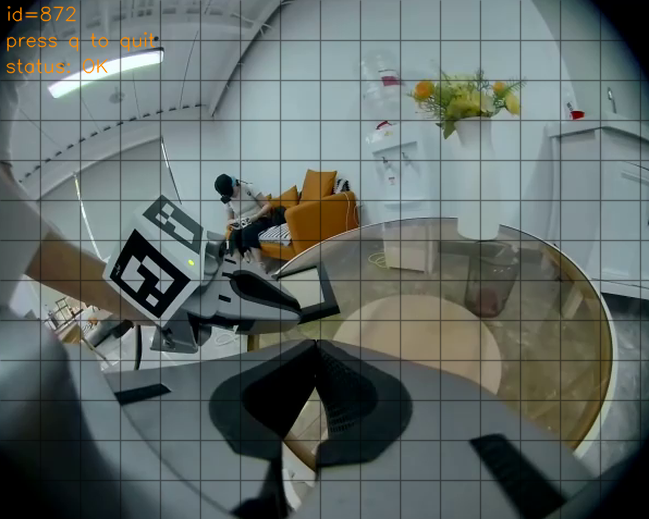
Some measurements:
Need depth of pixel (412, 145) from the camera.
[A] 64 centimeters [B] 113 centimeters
A
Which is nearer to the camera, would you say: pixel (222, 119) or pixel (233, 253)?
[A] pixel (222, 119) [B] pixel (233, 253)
B
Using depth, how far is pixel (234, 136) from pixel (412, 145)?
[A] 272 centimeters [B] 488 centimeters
A
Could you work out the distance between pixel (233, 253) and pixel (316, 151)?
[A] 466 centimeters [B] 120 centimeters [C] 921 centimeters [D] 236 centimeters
B
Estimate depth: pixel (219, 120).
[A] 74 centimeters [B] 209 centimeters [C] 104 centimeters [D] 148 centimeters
B
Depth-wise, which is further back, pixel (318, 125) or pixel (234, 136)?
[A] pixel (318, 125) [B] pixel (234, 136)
B
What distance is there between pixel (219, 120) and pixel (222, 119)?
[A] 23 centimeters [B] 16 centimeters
B
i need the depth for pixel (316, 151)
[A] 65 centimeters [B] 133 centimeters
B
